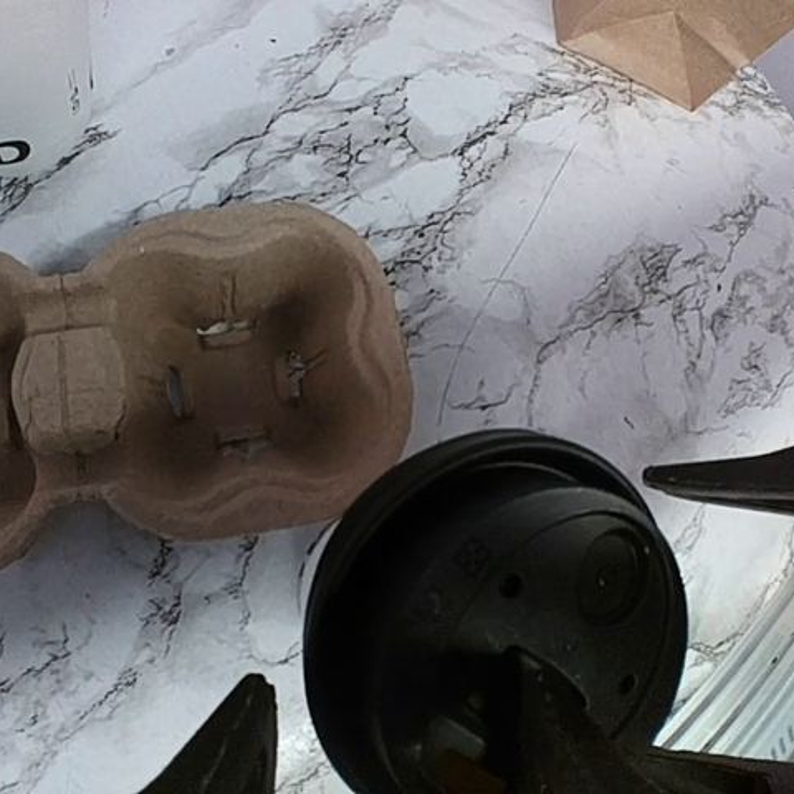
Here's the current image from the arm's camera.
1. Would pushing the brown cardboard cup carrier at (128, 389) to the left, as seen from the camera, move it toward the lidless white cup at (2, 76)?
yes
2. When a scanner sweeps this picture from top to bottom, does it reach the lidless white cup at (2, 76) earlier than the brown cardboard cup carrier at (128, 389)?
yes
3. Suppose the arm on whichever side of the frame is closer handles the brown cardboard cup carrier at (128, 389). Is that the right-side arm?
no
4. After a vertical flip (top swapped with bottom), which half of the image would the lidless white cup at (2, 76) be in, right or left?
left
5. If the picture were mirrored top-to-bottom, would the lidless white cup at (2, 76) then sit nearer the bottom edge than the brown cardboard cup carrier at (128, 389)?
yes
